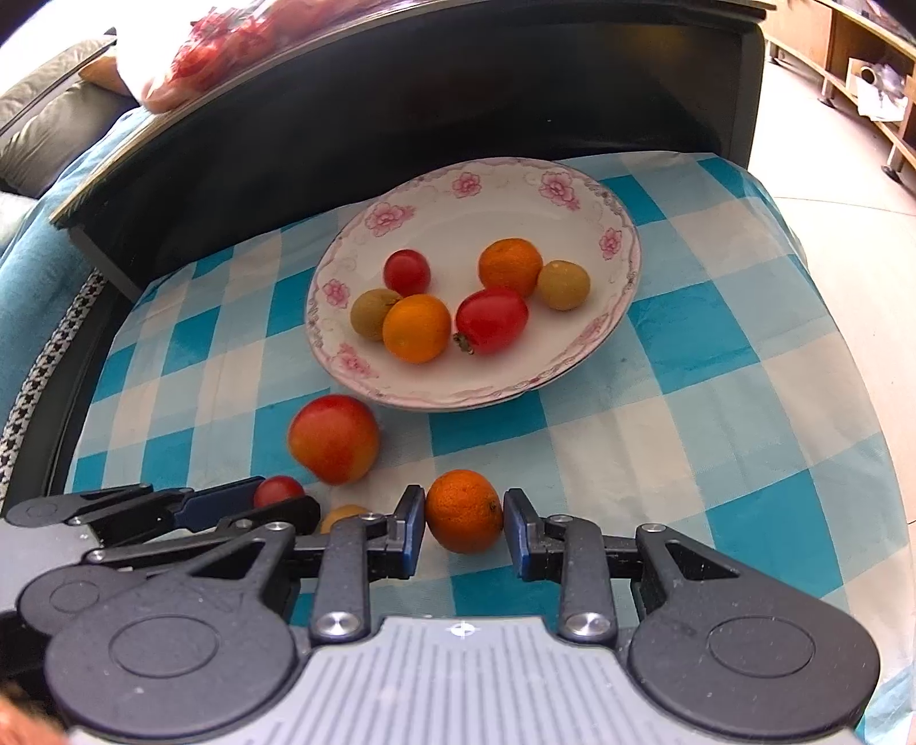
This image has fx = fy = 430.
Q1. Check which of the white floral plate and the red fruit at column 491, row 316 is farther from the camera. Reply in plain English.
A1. Of the two, the white floral plate and the red fruit at column 491, row 316, the farther is the white floral plate.

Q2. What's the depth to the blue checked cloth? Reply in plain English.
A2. From the look of it, the blue checked cloth is 16.5 centimeters from the camera.

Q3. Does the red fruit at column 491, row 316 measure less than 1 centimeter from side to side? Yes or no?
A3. no

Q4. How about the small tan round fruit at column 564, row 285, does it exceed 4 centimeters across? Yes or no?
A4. no

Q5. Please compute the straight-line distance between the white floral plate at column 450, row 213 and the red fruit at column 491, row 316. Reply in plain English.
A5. Taking depth into account, the white floral plate at column 450, row 213 and the red fruit at column 491, row 316 are 11.2 centimeters apart.

